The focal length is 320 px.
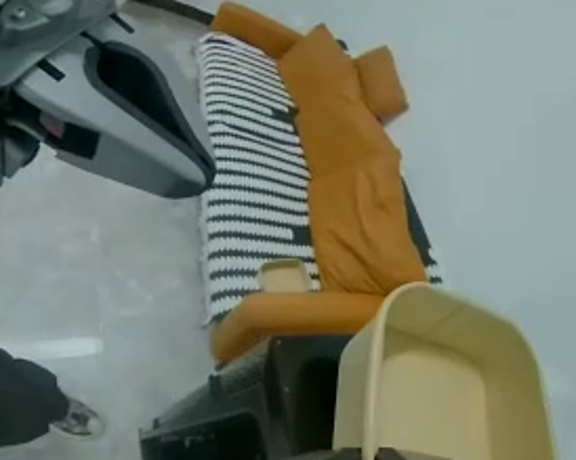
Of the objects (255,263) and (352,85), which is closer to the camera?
(255,263)

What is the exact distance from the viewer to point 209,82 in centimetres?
138.8

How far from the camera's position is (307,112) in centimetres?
145.2

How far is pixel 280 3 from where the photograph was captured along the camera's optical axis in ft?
6.602

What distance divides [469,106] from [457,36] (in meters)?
0.339

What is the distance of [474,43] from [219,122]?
3.303 ft

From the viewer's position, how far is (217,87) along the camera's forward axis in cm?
138.7

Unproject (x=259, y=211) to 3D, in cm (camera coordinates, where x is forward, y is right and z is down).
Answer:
(112.5, -9.7, -6.5)

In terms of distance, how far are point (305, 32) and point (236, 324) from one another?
175.7 cm

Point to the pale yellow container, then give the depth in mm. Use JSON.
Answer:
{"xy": [448, 381], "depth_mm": 139}

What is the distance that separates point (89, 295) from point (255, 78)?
115.3 centimetres

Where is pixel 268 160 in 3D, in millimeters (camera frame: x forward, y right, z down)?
(1281, -81, -269)

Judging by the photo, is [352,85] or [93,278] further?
[352,85]

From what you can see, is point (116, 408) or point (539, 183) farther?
point (116, 408)

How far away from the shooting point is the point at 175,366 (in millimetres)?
1065

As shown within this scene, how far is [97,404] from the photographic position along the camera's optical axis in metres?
0.912

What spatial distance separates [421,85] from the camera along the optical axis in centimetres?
120.1

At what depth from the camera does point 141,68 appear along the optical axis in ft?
0.600
